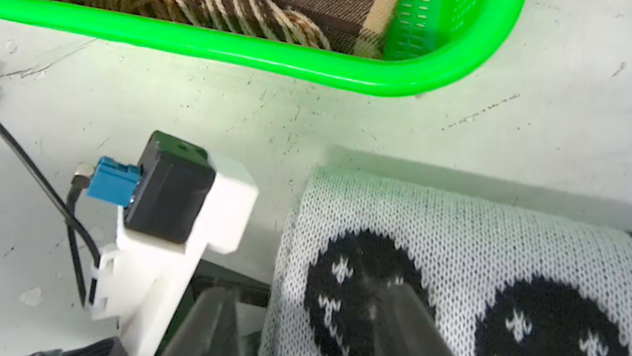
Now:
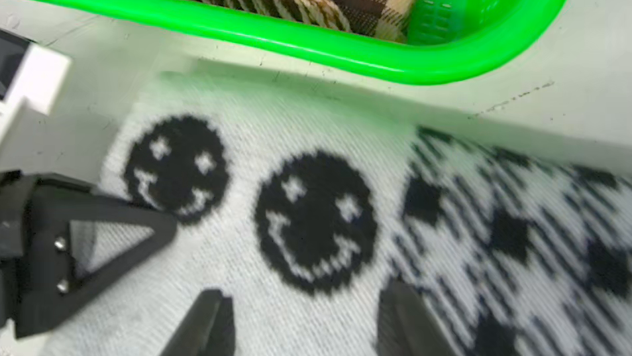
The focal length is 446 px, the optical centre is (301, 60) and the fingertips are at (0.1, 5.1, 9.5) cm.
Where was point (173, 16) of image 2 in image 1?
[165, 38]
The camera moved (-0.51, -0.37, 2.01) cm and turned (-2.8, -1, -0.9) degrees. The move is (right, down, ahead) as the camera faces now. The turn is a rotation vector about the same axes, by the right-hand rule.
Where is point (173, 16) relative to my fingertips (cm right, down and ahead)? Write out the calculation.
Match in image 1: (165, 38)
Lens distortion: small
With the camera's turn undone = (165, 38) rotated by (2.8, 1, 0.9) degrees = (174, 14)
Disparity in y = 14 − 16 = -2 px, too small to triangulate
Depth by eye ≈ 22.4 cm
Right of the camera = (x − centre x) × depth / focal length = (173 − 301) × 22.4 / 446 = -6.4 cm
Down from the camera = (y − centre y) × depth / focal length = (16 − 60) × 22.4 / 446 = -2.2 cm
Offset = (right, down, depth) − fingertips = (-6.4, -2.2, 22.4) − (0.1, 5.1, 9.5) = (-6.5, -7.3, 12.9) cm
Between the fingers? no
